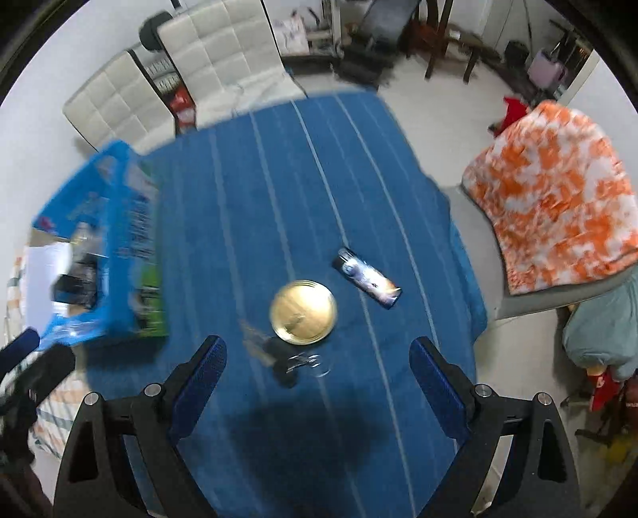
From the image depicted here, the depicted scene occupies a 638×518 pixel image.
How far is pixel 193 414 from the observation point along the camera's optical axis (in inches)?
2.92

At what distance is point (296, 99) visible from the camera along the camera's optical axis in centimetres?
32.3

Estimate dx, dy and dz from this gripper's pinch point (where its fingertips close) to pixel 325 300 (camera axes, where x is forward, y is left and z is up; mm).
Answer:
(109, -8, 8)

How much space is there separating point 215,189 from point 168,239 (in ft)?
0.314

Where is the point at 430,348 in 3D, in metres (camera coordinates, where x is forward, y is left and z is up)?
(0.099, -0.052, -0.035)

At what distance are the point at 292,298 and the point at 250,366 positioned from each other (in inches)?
3.77

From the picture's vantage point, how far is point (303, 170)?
296 millimetres

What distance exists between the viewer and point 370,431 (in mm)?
230

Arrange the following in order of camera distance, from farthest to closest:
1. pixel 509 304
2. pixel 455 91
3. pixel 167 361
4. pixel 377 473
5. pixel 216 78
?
pixel 455 91 > pixel 216 78 > pixel 509 304 > pixel 167 361 > pixel 377 473

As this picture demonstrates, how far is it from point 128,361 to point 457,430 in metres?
0.393

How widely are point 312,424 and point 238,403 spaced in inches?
3.51

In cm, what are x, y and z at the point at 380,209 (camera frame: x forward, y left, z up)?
(27.8, -7.6, 7.3)

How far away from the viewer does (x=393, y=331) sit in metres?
0.251

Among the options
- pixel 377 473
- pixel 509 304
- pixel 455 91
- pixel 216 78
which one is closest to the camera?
pixel 377 473

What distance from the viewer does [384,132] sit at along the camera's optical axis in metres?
0.299

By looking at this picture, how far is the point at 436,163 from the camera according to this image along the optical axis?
3.518ft

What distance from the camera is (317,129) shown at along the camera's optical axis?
307mm

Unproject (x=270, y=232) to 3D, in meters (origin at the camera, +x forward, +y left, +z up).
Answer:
(0.283, 0.054, 0.045)

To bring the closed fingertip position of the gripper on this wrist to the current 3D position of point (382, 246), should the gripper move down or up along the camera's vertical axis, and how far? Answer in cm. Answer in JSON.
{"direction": "up", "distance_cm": 6.4}

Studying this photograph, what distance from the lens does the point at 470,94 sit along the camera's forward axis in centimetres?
118.4

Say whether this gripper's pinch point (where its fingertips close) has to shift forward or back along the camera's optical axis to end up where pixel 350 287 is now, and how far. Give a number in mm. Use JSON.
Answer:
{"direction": "forward", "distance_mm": 135}

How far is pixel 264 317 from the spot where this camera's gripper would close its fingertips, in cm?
14.9

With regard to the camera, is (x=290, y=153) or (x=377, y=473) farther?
(x=290, y=153)

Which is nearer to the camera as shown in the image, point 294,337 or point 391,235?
point 294,337

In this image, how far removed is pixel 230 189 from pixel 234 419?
11.50 inches

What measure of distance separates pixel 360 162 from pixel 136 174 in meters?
0.296
